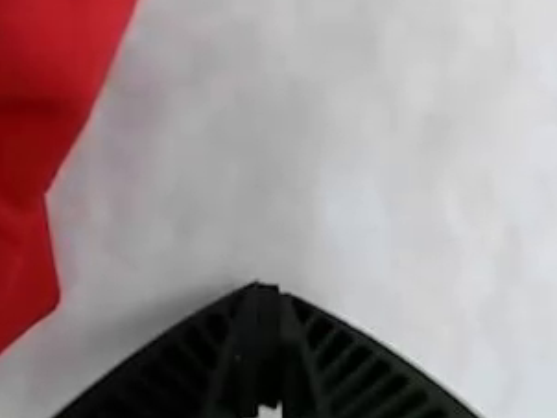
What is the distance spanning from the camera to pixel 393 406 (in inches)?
3.91

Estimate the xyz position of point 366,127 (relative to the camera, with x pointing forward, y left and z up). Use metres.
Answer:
(0.123, -0.013, 0.012)

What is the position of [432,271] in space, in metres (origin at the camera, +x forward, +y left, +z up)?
(0.127, -0.024, -0.010)

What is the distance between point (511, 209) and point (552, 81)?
20mm

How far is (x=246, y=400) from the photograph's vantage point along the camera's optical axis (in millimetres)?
113

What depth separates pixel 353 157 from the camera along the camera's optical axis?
12.4cm

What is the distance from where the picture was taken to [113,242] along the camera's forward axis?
0.126 m

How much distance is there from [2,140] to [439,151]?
0.062 metres

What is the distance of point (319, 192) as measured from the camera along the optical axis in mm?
125

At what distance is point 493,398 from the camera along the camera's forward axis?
130mm

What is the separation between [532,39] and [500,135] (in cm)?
1.5

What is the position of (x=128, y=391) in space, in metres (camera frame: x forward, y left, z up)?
(0.103, 0.018, -0.022)

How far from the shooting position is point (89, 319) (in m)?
0.130

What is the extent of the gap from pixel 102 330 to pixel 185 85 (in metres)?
0.040

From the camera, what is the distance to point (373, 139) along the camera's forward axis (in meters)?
0.124

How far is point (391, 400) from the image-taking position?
0.101m

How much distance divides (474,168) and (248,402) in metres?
0.048
